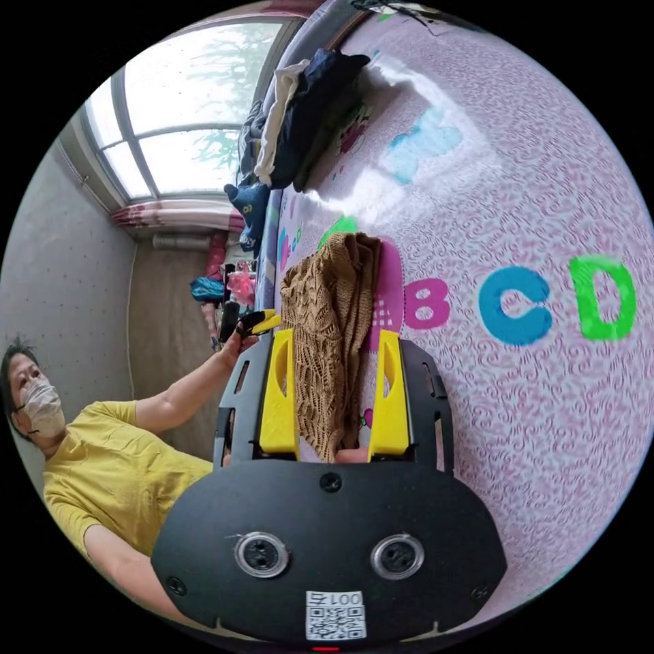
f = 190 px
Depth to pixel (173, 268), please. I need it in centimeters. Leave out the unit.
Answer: 265.1
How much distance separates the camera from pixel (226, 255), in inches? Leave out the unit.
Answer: 105.0
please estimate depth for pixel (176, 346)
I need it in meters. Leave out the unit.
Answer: 2.746
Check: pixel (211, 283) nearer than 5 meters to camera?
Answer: yes
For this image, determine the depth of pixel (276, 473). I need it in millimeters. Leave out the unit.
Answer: 45
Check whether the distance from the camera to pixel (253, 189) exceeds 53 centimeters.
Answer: yes
